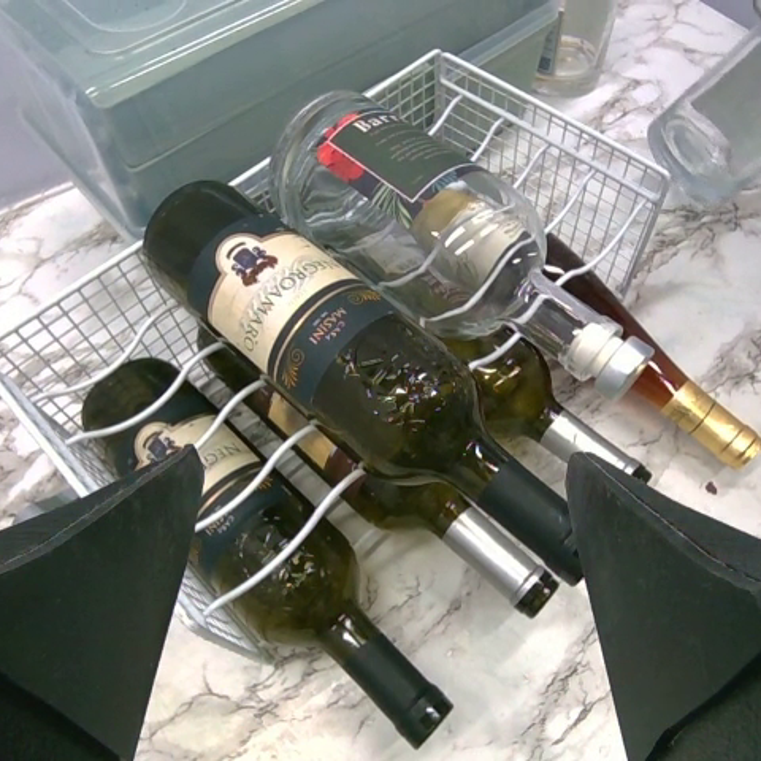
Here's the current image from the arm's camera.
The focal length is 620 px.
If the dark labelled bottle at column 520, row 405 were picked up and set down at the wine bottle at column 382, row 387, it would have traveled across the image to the left.
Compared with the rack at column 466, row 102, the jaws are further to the left in the image.
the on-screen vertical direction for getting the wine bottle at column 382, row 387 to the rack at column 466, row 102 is up
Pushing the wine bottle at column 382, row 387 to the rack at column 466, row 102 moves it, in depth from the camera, farther
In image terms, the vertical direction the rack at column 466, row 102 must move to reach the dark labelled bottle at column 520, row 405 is down.
